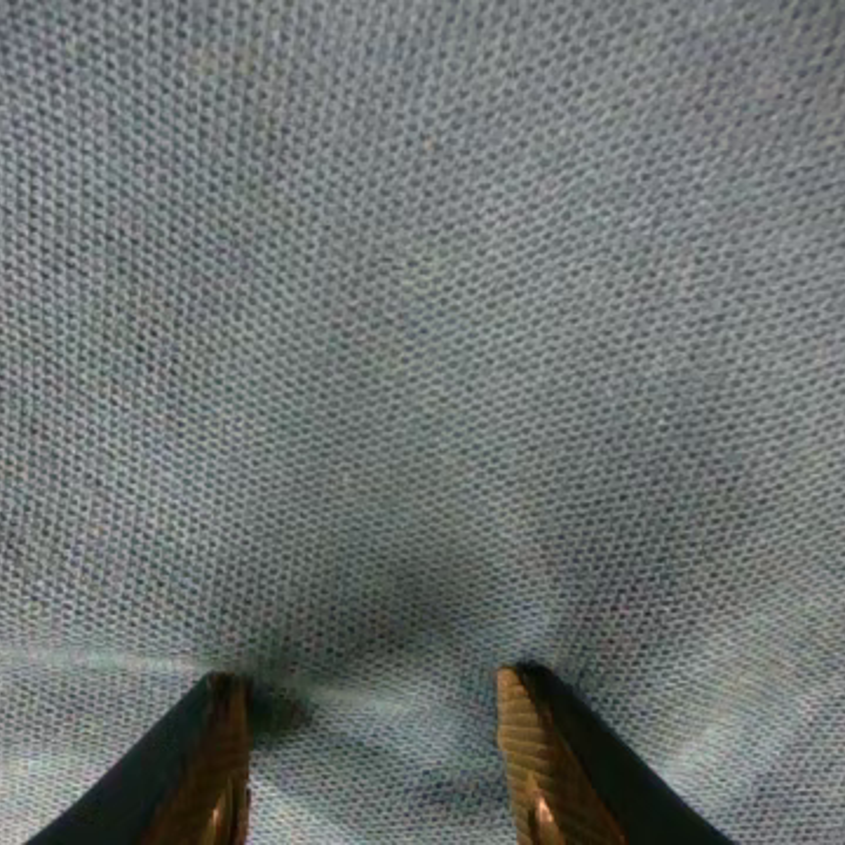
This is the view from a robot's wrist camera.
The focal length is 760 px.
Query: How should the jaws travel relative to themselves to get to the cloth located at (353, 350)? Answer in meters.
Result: 0.004m to the left, 0.046m up and 0.000m forward, gripper frame.
